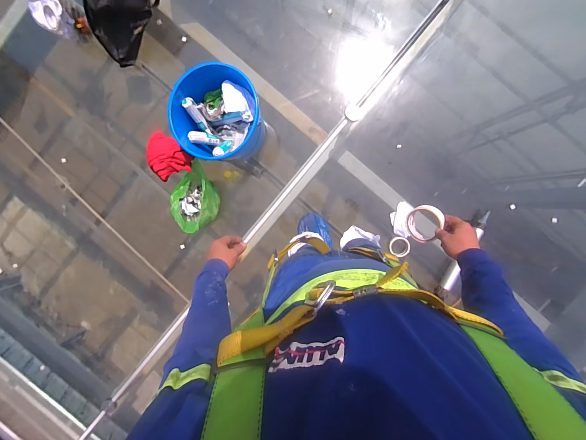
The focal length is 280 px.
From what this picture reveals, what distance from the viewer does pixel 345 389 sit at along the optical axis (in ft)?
0.742

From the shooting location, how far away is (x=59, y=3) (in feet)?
4.075

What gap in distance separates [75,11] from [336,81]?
1.280 meters

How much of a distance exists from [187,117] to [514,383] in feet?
4.136

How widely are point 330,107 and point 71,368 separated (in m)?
2.657

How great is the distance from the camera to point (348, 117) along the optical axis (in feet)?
4.622

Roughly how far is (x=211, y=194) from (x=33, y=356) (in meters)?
1.992

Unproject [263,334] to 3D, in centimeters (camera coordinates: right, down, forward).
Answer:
(-3.0, 11.6, 28.7)

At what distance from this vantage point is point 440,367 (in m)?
0.233

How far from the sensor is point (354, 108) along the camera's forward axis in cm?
141.4

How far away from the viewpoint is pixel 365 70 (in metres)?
1.442

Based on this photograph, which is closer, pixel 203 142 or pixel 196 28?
pixel 203 142

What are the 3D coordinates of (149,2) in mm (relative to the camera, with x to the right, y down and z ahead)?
(-664, -1005, 1308)

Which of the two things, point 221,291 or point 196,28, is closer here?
point 221,291

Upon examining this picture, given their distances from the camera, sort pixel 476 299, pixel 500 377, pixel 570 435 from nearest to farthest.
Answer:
pixel 570 435 < pixel 500 377 < pixel 476 299

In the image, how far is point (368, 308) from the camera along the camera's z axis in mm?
320

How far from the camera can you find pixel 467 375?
22.7cm

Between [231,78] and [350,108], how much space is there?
0.608 metres

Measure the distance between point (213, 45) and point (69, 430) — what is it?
273.5 centimetres

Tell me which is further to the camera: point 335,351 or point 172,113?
point 172,113

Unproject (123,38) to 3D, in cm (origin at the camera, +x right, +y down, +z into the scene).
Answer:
(-80.1, -85.9, 133.7)

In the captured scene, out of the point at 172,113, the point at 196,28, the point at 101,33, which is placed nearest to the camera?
the point at 172,113

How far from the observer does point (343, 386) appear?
228 mm
